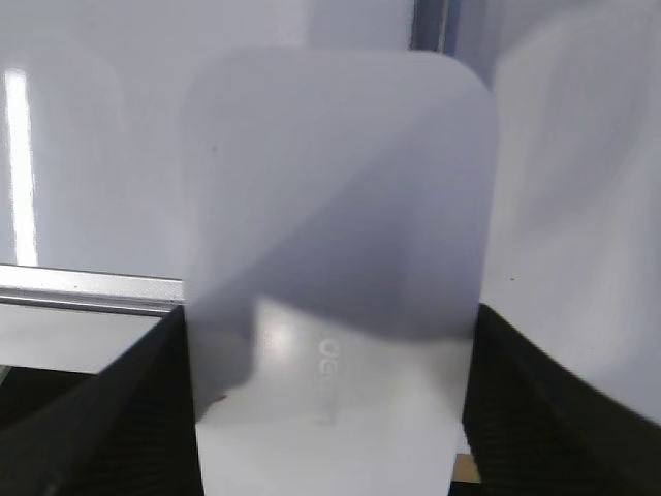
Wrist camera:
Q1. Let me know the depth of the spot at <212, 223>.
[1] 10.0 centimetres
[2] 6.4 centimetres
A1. [1]

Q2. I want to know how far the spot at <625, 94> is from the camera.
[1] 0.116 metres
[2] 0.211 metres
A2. [2]

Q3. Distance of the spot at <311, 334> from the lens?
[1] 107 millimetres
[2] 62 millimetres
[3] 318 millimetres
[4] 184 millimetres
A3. [1]

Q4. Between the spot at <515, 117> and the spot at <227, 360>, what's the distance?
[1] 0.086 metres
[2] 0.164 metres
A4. [2]

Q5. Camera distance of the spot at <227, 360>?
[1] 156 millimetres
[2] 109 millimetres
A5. [2]

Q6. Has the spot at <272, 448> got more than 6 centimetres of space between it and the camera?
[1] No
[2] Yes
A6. [2]

